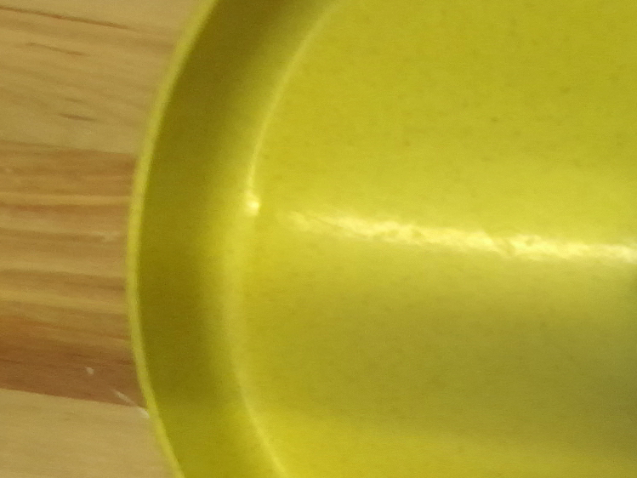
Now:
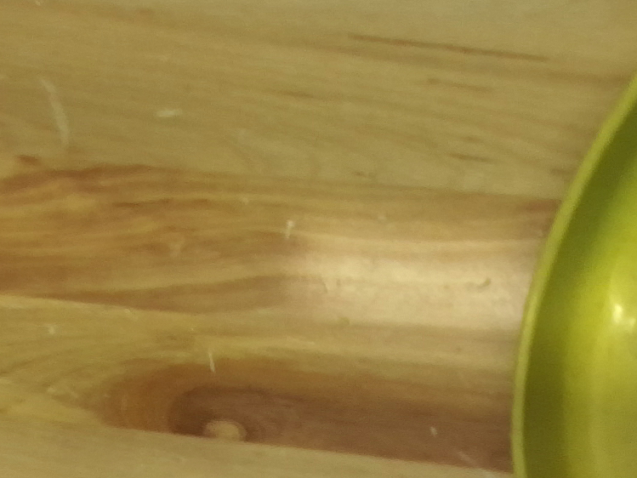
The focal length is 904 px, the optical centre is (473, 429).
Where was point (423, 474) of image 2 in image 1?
[88, 411]
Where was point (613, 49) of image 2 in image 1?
[184, 22]
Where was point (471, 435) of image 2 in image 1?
[124, 375]
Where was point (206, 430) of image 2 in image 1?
out of view
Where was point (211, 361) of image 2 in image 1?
out of view
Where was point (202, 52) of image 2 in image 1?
out of view
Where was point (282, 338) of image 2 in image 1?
out of view
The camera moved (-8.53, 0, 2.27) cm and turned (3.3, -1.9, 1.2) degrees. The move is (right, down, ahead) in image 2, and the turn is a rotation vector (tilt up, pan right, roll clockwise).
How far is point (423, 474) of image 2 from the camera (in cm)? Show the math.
Match in image 1: (88, 411)
Lens distortion: small
Without the rotation = (88, 411) rotated by (-3.3, 1.9, -1.2) degrees = (123, 471)
Disparity in x = 123 − 423 = -300 px
Pixels from centre = 123 − 473 = -350 px
Depth = (focal length × move right − pixels from centre × move ahead) ÷ disparity = (904 × (-8.53) − (-350) × 2.27) ÷ (-300) = (-7711.12 − (-794.5)) ÷ (-300) = -6916.62 ÷ (-300) = 23.1 cm
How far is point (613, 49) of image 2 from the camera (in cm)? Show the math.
Match in image 1: (184, 22)
Lens distortion: small
Without the rotation = (184, 22) rotated by (-3.3, 1.9, -1.2) degrees = (215, 92)
Disparity in x = 215 − 613 = -398 px
Pixels from centre = 215 − 473 = -258 px
Depth = (focal length × move right − pixels from centre × move ahead) ÷ disparity = (904 × (-8.53) − (-258) × 2.27) ÷ (-398) = (-7711.12 − (-585.66)) ÷ (-398) = -7125.46 ÷ (-398) = 17.9 cm
